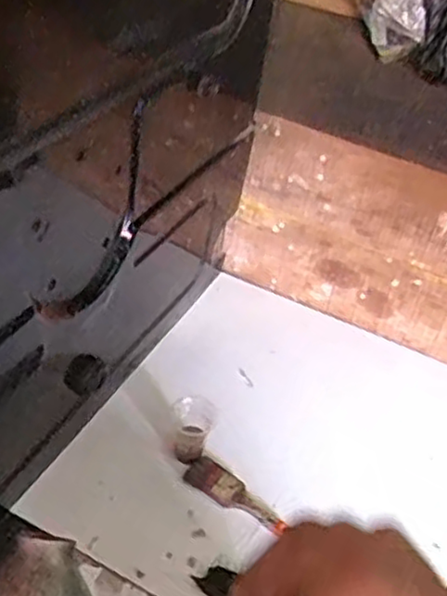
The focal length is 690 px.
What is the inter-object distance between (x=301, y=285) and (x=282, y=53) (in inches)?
16.43

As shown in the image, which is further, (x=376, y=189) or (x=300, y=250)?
(x=300, y=250)

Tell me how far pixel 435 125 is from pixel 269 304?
45.7 cm

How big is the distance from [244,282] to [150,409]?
0.352 m

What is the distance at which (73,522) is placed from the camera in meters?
0.928

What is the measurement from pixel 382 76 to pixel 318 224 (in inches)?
11.22

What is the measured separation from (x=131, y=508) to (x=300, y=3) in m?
0.769

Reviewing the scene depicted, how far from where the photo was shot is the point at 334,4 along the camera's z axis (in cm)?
99.4

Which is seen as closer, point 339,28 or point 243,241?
point 339,28

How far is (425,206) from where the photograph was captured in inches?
43.03

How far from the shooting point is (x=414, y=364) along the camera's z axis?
125.4 cm

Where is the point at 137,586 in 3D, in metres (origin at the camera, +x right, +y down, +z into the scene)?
(-0.110, 0.370, 0.884)

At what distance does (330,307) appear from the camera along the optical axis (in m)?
1.289

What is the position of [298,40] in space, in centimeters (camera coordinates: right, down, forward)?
(11.6, -40.0, 106.2)

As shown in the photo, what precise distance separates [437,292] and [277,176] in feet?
1.094

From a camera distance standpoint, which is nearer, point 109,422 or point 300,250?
point 109,422

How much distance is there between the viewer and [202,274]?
1.322m

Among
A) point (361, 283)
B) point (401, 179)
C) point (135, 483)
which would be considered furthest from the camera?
point (361, 283)

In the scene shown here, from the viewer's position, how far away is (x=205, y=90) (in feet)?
3.029

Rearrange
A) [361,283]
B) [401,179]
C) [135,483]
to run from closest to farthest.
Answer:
[135,483], [401,179], [361,283]

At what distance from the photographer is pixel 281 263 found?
4.189 feet

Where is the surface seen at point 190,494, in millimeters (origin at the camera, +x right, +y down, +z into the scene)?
(-47, 280, 982)

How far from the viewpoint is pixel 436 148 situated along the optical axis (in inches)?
43.09
